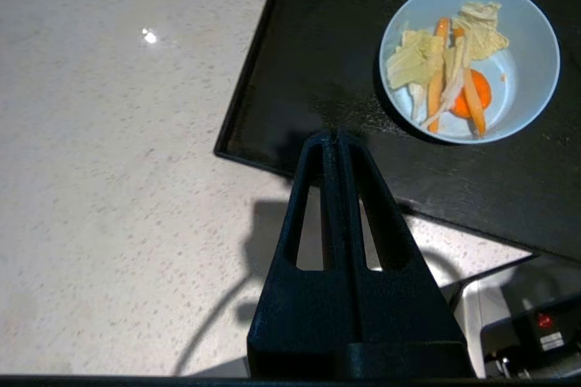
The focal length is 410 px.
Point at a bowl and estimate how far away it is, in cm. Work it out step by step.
Position in the image: (526, 63)
Endpoints: (379, 61), (559, 61)
Apparent size = 559 - 379 = 180 px
Actual size ≈ 12.3 cm
Depth = focal length × actual size / apparent size = 410 × 12.3 / 180 = 28.0 cm
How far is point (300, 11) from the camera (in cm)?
37.9
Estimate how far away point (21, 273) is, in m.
0.380
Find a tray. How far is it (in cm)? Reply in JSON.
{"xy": [576, 190], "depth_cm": 32.5}
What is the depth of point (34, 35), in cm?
41.9
